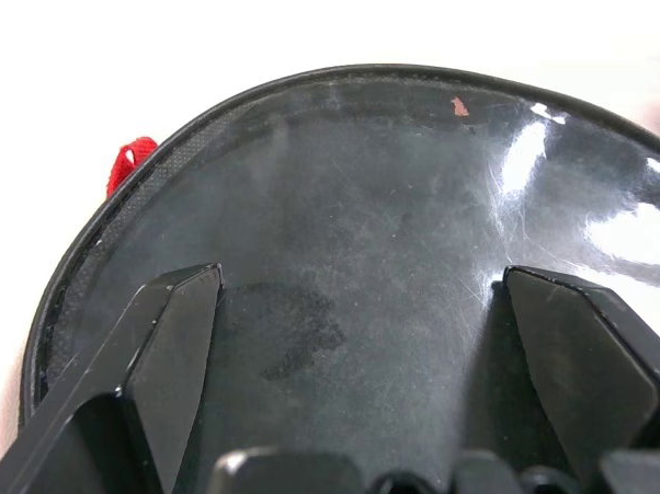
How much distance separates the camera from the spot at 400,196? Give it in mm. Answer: 123
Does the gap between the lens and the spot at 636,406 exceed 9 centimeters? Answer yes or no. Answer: no
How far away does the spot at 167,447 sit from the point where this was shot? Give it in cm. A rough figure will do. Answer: 7
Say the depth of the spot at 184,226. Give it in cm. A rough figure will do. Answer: 11
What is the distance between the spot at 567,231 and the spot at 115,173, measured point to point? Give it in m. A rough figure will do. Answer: 0.13
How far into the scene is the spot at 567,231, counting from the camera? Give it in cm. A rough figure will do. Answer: 12
